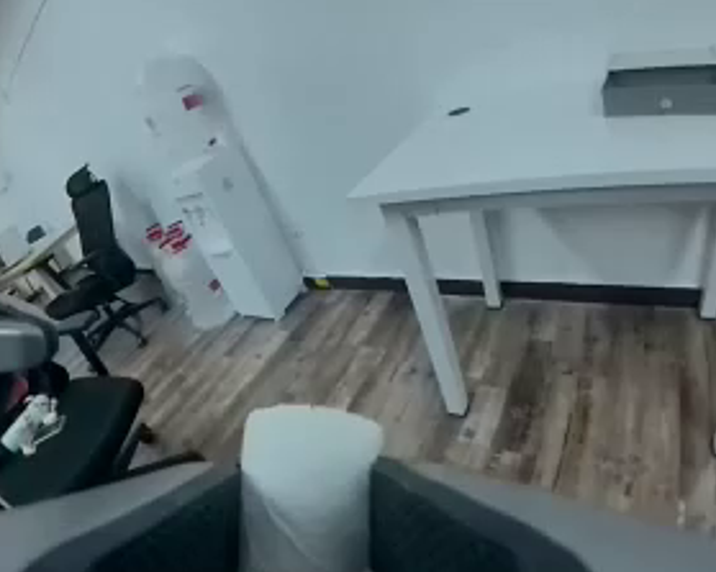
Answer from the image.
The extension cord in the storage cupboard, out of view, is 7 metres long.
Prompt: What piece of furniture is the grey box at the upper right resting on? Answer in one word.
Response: Table

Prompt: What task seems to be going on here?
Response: Moving a gripper around an office

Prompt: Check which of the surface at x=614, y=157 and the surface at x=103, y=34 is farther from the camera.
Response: surface at x=103, y=34

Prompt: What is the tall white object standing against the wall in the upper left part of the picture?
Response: It is a water dispenser with a large bottle on top.

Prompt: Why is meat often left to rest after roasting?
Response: Resting helps the meat keep its juices when it is cut.

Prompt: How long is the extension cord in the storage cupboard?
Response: The extension cord is 7 metres long.

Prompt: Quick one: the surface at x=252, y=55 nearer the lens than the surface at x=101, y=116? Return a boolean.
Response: True

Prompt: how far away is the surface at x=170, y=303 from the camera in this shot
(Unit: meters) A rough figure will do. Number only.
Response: 2.08

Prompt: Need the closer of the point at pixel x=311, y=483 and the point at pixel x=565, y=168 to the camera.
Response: point at pixel x=311, y=483

